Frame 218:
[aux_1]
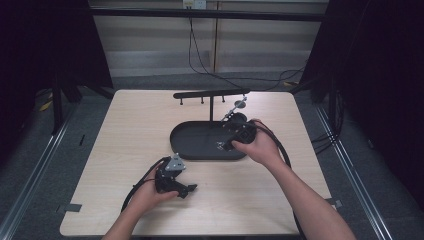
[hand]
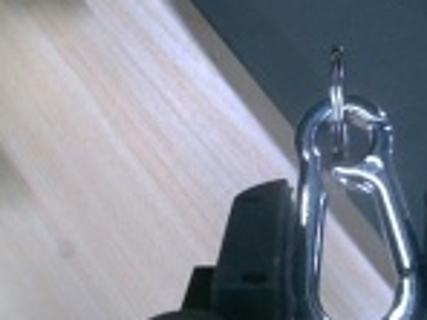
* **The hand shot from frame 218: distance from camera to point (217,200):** 8.5 inches
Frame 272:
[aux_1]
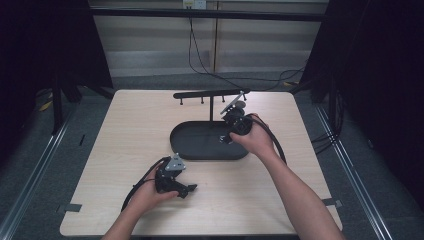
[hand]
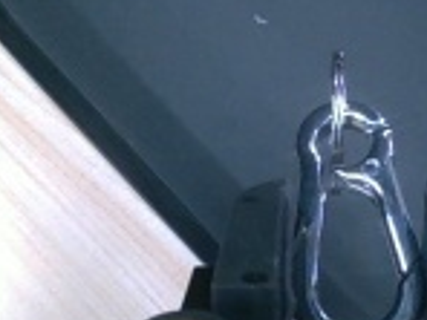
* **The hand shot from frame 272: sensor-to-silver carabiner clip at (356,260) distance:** 7.2 inches
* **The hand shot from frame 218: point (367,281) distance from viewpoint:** 7.9 inches
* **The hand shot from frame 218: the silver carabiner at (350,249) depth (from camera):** 8.0 inches
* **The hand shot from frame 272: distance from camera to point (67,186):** 8.0 inches
